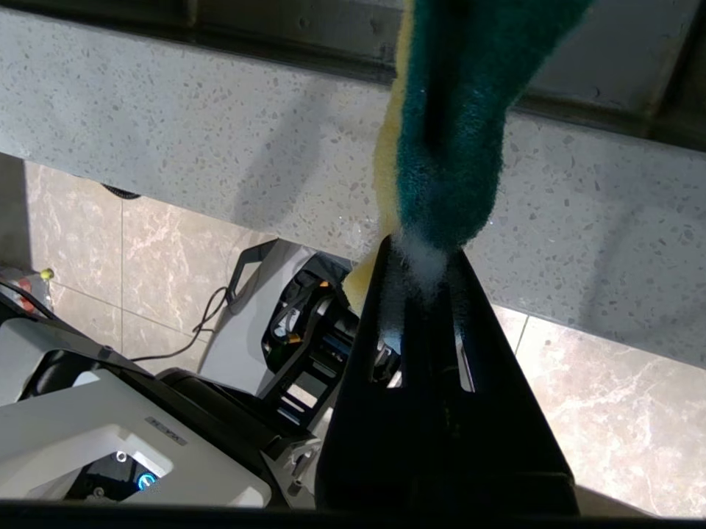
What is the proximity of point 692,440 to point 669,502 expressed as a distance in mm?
185

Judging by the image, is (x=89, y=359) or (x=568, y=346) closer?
(x=89, y=359)

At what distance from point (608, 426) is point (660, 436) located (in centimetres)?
11.3

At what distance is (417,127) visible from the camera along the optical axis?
92 millimetres

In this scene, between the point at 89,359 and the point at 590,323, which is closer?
the point at 590,323

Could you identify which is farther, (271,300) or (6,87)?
(271,300)

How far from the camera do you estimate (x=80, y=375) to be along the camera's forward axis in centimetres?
42.9

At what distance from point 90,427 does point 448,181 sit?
0.369 meters

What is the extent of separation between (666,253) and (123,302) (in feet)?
5.444

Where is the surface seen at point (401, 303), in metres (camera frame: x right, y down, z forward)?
(0.010, 0.009, 0.101)

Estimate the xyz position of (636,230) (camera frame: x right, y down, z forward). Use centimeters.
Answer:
(13.8, -1.7, 22.3)

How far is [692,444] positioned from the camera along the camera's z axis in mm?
1060

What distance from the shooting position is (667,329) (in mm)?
230

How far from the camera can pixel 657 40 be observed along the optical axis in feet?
1.173

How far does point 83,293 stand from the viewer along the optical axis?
1663 mm

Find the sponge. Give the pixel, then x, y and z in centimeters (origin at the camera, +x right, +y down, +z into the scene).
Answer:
[450, 148], at (1.9, -2.3, 9.2)

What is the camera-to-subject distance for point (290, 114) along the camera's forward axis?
0.903 feet

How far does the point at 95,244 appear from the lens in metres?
1.580
